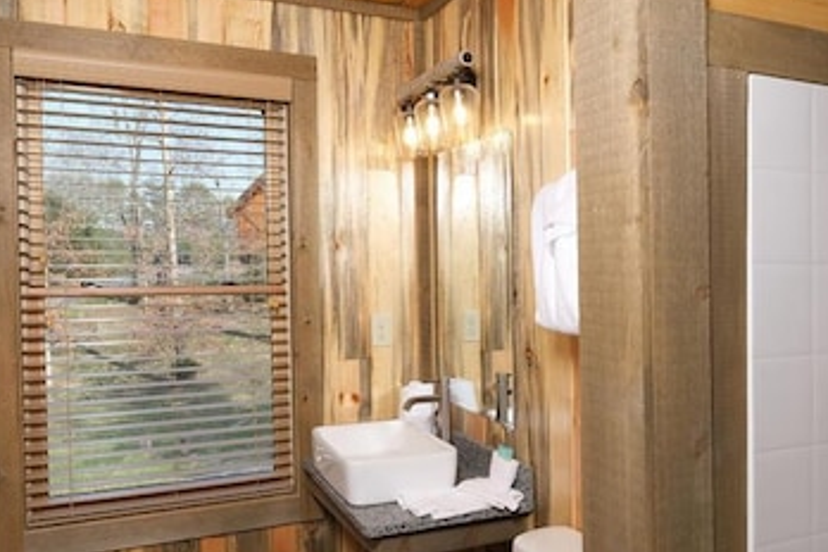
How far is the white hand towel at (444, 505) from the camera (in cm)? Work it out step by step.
Edges: (400, 507), (487, 499)
Real size ~ 25.1 cm
Size in the image = sqrt((487 - 400)**2 + (507 - 499)**2) = 87 px
Focal length ~ 690 px
Depth = focal length * real size / size in the image = 690 * 25.1 / 87 = 199.1 cm
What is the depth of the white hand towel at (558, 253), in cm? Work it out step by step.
Edges: (553, 180), (556, 332)
Real size ~ 35.4 cm
Size in the image = sqrt((556 - 553)**2 + (332 - 180)**2) = 152 px
Depth = focal length * real size / size in the image = 690 * 35.4 / 152 = 160.7 cm
